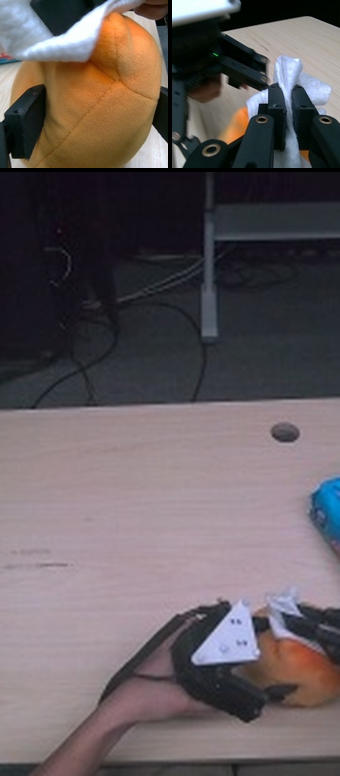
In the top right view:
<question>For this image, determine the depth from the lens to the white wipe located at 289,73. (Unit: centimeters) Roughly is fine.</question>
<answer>It's roughly 10 centimeters from the lens.</answer>
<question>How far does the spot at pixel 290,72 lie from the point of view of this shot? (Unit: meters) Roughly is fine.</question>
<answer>Roughly 0.10 meters from the viewpoint.</answer>
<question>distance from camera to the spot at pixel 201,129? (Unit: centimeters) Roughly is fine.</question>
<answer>It's 25 centimeters away.</answer>
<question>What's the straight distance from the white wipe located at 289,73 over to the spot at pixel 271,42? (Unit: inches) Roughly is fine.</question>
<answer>~16 inches</answer>
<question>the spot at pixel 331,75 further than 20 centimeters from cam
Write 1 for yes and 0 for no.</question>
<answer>1</answer>
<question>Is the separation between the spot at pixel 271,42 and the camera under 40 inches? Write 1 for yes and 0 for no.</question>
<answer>1</answer>
